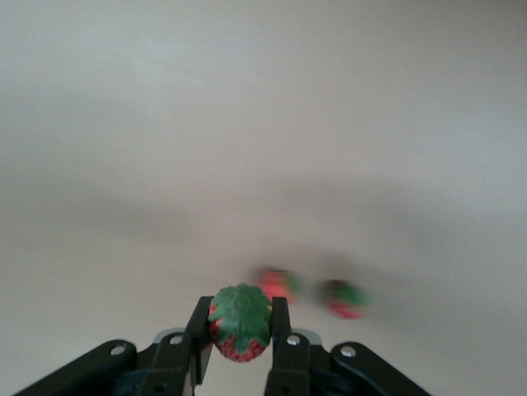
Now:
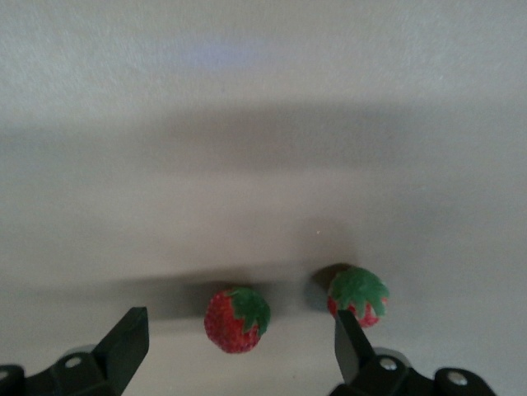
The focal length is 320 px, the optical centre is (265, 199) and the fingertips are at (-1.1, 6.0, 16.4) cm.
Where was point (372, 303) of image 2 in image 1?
[353, 303]
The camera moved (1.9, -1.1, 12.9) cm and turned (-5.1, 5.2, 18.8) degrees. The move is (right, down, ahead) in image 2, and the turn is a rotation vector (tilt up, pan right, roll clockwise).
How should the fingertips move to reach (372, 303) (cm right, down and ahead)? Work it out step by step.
In image 1: (353, 303)
Lens distortion: small
Without the rotation = (353, 303) rotated by (5.1, -5.2, -18.8) degrees = (344, 243)
Parallax in y = 243 - 303 = -60 px
Pixels from centre = 243 - 199 = 44 px
Depth = (focal length * move down - pixels from centre * move ahead) / parallax = (320 * (-1.1) - 44 * 12.9) / (-60) = (-352 - 567.6) / (-60) = -919.6 / (-60) = 15.3 cm
Right of the camera = (x - centre x) * depth / focal length = (372 - 265) * 15.3 / 320 = 5.1 cm
Down from the camera = (y - centre y) * depth / focal length = (303 - 199) * 15.3 / 320 = 5.0 cm
Offset = (right, down, depth) - fingertips = (5.1, 5.0, 15.3) - (-1.1, 6.0, 16.4) = (6.2, -1.0, -1.1) cm
Would the fingertips close on that exact spot? no
